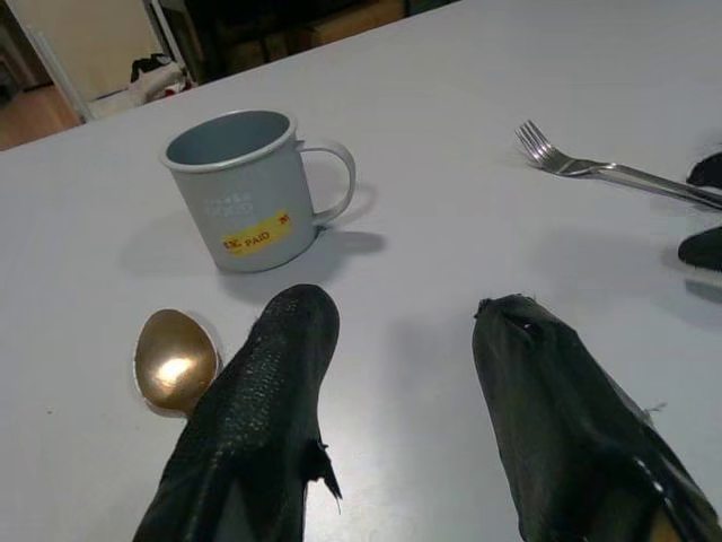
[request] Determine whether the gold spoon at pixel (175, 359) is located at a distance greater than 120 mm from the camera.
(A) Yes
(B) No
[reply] A
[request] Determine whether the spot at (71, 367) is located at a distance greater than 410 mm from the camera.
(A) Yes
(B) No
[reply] B
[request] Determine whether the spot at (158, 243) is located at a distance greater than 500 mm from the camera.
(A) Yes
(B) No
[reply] B
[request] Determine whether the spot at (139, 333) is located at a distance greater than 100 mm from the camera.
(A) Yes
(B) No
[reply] A
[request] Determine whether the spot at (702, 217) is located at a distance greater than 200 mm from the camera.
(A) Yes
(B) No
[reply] A
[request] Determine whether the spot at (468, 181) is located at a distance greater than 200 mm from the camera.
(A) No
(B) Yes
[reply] B
